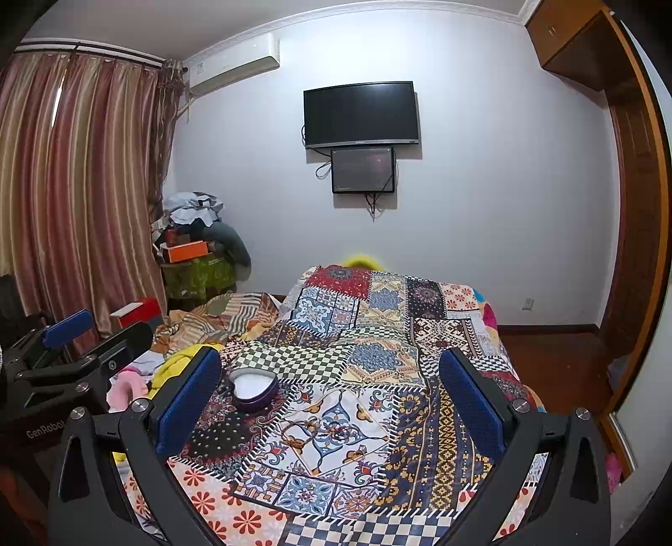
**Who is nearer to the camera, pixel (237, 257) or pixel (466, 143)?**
pixel (466, 143)

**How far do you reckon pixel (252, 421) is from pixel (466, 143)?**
175 cm

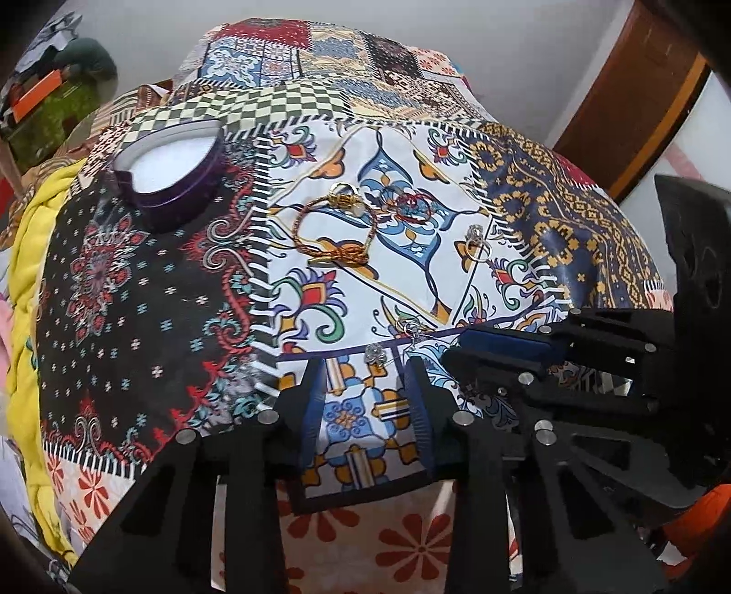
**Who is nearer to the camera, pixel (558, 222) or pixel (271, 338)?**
pixel (271, 338)

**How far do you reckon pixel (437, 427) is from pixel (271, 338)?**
9 cm

